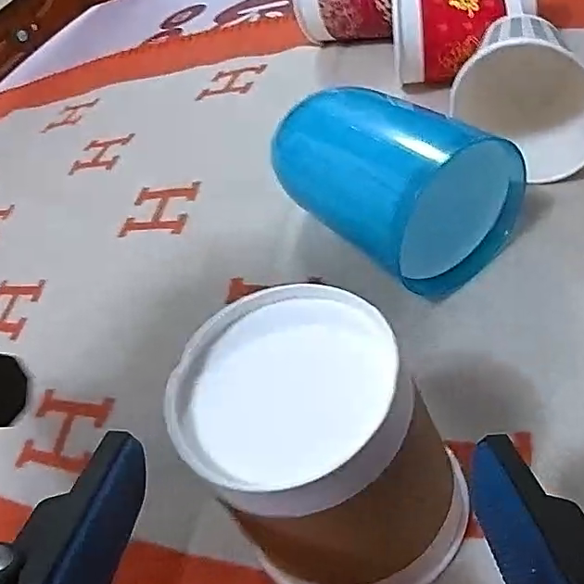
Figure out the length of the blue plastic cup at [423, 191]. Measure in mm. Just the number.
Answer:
118
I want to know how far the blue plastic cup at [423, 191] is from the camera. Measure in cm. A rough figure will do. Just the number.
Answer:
20
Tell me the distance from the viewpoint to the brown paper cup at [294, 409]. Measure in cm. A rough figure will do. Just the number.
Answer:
12
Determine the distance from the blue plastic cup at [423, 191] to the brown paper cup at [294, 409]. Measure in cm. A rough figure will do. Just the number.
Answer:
11
